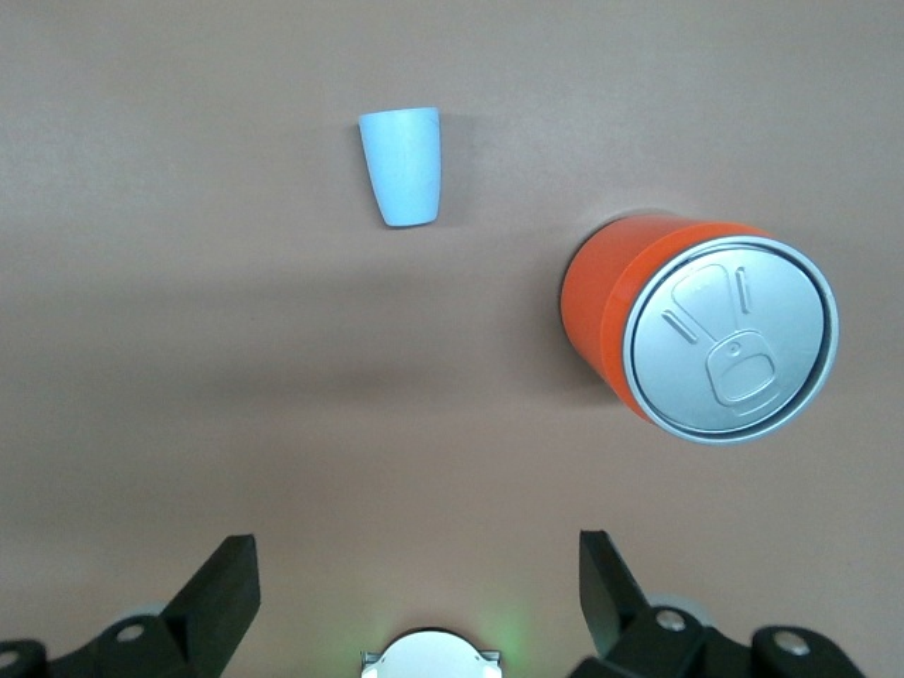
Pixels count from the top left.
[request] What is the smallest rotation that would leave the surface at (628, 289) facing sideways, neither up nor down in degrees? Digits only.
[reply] 11
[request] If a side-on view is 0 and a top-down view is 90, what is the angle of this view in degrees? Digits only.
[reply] 75
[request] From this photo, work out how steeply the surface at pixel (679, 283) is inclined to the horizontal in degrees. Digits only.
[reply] 2
